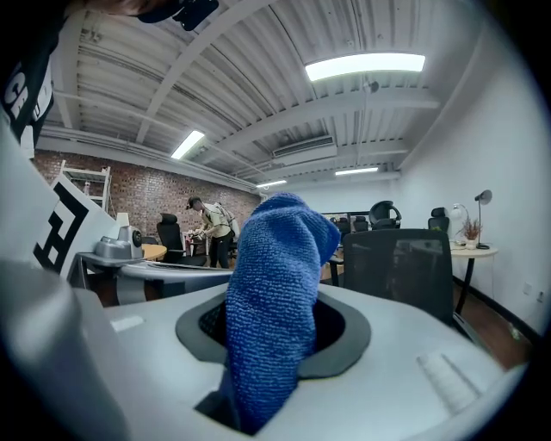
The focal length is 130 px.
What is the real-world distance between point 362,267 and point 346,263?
61 mm

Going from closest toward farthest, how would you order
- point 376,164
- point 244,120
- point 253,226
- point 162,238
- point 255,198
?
point 253,226 → point 162,238 → point 244,120 → point 376,164 → point 255,198

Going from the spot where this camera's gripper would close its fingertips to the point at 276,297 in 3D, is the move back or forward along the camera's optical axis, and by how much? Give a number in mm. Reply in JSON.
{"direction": "back", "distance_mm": 52}

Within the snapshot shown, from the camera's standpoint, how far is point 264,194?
5865 millimetres

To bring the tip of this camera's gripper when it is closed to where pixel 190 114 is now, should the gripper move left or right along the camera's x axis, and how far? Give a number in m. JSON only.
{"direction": "left", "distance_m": 1.473}

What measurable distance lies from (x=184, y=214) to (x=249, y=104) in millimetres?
3092

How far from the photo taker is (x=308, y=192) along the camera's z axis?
5167mm

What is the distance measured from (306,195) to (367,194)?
2.311 m

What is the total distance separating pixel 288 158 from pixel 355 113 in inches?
71.37

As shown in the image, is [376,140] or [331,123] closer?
[331,123]

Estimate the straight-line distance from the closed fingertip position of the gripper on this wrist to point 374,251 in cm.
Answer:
51.6

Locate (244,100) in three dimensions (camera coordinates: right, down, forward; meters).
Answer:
(-0.449, -1.916, 1.677)

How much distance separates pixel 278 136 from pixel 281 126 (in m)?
0.777

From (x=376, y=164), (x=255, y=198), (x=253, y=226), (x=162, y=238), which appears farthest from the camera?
(x=255, y=198)

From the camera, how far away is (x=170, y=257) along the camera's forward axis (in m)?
1.447

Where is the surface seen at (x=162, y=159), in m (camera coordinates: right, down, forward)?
(-2.717, -1.422, 2.479)

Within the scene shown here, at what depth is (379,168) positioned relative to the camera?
141.91 inches

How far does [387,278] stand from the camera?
357 millimetres

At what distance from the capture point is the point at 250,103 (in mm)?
1755

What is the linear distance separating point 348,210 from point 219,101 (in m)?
4.953

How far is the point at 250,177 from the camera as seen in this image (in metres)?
4.455

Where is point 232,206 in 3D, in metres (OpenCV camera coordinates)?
(-1.530, -0.419, 4.784)

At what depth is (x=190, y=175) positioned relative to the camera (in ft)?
10.859

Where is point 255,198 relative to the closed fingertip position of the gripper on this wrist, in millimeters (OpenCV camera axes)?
(-807, -945, 5966)

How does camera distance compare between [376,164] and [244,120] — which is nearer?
[244,120]

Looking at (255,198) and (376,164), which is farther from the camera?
(255,198)

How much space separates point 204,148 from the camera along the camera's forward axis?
2198 millimetres
